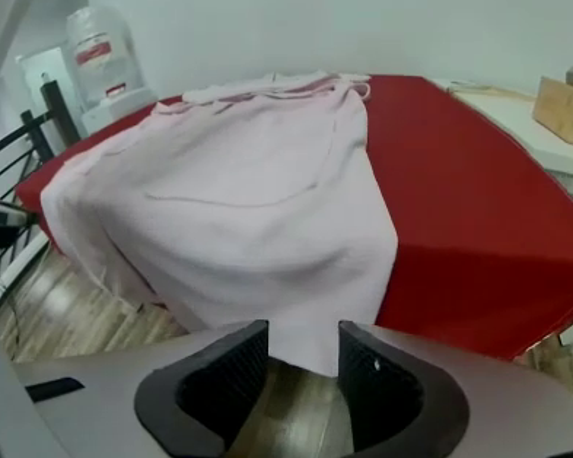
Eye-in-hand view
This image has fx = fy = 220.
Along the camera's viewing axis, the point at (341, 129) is 0.212 m out.
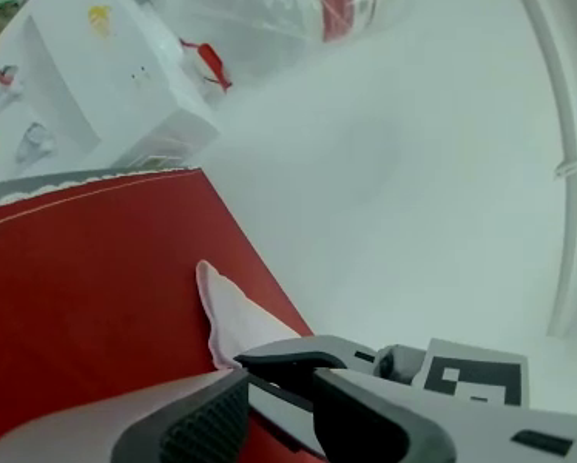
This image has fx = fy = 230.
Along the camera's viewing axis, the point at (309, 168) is 0.548 m out.
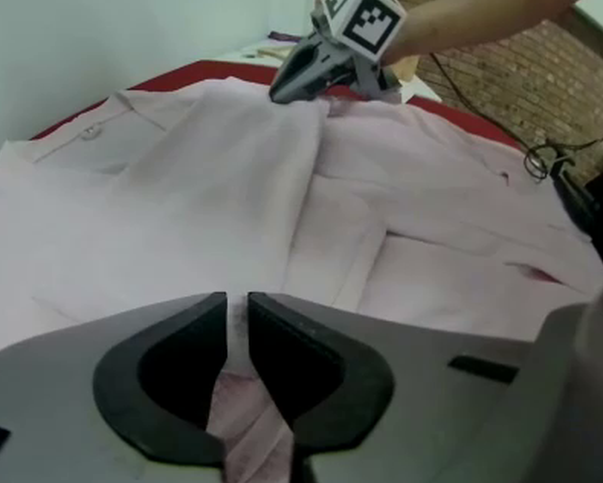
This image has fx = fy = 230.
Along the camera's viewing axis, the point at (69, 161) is 0.145 m out.
